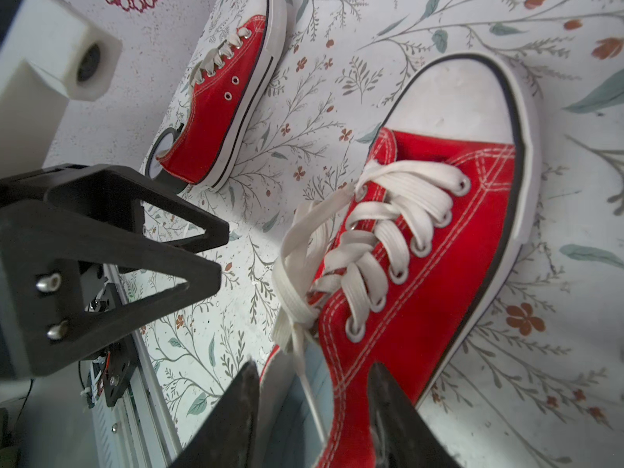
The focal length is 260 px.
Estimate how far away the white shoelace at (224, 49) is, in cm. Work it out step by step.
True size ≈ 8.8 cm
Edges: (191, 83), (246, 28)
Size in the image = √((246 - 191)² + (83 - 28)²) = 78 px
Depth = focal length · true size / size in the image = 260 · 8.8 / 78 = 29.3 cm
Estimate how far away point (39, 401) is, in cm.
54.0
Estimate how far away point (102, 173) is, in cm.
14.9
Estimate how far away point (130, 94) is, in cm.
56.6
